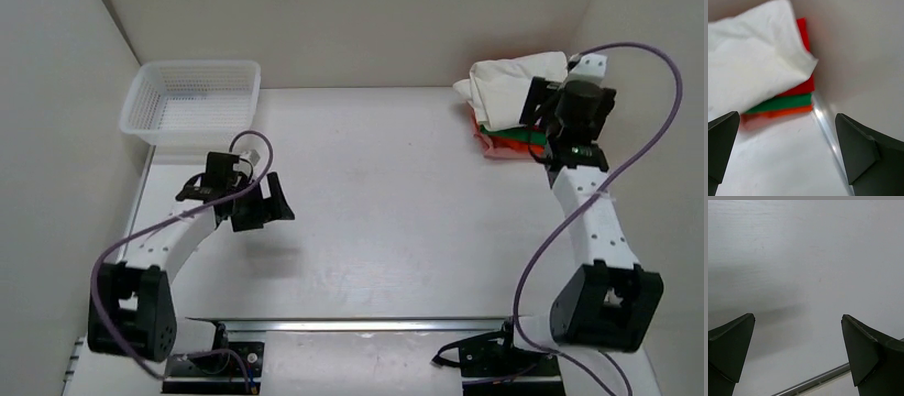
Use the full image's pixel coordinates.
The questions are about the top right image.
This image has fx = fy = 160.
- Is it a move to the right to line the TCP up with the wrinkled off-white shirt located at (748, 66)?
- no
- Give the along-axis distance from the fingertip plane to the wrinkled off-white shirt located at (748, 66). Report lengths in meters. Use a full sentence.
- Ignoring sideways offset, the wrinkled off-white shirt located at (748, 66) is ahead of the fingertips along the gripper's pointing direction by 0.191 m.
